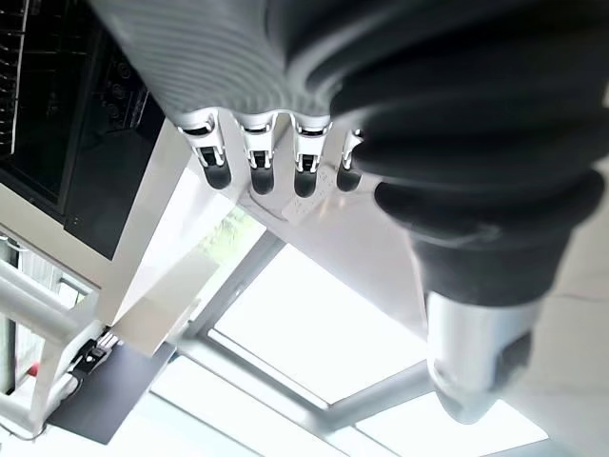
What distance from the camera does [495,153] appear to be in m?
0.049

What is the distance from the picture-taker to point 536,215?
0.053 metres

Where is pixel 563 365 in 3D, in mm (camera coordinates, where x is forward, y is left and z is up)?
(872, -745, -350)

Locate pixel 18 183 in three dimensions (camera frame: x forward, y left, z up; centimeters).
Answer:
(42.7, 42.3, 9.1)

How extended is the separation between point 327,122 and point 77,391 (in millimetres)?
1137

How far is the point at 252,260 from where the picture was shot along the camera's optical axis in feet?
5.178

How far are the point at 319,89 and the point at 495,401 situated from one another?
10.4 cm

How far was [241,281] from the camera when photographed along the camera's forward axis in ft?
5.558

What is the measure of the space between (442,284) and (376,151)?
35 millimetres

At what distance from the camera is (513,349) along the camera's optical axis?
78 mm

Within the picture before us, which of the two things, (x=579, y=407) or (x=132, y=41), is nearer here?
(x=132, y=41)

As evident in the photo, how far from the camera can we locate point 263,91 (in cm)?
7.6

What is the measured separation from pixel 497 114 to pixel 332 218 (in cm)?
83.9

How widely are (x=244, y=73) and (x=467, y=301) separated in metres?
0.075

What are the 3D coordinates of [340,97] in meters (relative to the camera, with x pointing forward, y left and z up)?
(0.061, -0.006, 0.031)

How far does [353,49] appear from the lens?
0.164 ft

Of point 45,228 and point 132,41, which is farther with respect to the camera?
point 45,228

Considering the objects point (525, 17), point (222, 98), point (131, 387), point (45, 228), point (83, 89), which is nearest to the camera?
point (525, 17)

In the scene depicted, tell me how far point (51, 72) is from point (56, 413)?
3.074ft

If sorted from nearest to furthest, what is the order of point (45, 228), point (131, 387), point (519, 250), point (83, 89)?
point (519, 250) → point (83, 89) → point (45, 228) → point (131, 387)

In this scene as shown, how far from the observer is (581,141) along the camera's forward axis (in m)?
0.047

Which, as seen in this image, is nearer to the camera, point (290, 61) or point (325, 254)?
point (290, 61)

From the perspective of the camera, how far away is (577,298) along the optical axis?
756 millimetres
